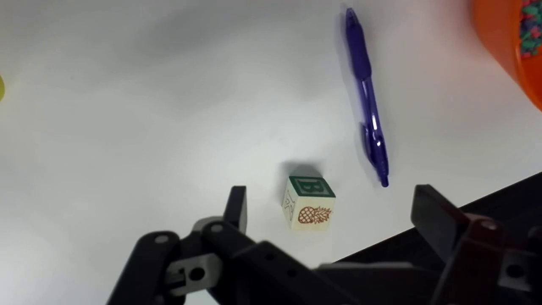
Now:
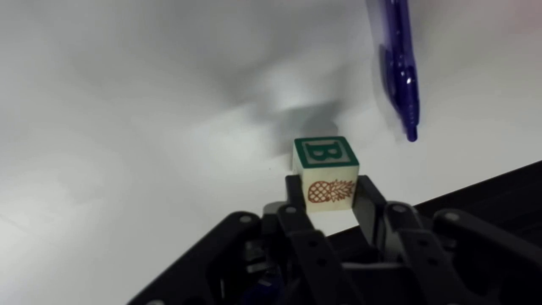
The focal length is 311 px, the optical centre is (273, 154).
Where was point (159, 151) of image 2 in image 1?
[199, 197]
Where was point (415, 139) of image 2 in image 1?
[387, 185]
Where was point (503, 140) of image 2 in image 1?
[449, 185]
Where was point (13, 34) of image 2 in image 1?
[113, 116]
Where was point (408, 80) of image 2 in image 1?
[378, 143]
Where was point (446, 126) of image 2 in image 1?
[407, 176]
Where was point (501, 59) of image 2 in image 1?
[439, 130]
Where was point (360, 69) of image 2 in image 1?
[346, 137]
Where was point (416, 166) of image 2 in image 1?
[389, 206]
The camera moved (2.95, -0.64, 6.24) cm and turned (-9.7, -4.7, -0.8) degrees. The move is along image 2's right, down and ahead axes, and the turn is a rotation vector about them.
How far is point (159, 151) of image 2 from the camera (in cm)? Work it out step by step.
In image 1: (199, 197)
Lens distortion: small
Without the rotation = (199, 197) rotated by (9.7, 4.7, 0.8) degrees = (226, 143)
Shift in x = 226 - 159 = 67 px
Pixels from centre = 226 - 273 = -47 px
Depth = (focal length * move right - pixels from centre * move ahead) / shift = (311 * 2.95 - (-47) * 6.24) / 67 = (917.45 - (-293.28)) / 67 = 1210.73 / 67 = 18.1 cm
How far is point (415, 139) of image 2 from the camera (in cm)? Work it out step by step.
In image 1: (387, 185)
Lens distortion: small
Without the rotation = (387, 185) rotated by (9.7, 4.7, 0.8) degrees = (416, 134)
Shift in y = 134 - 139 = -5 px, too small to triangulate
Depth by eye: about 18.5 cm
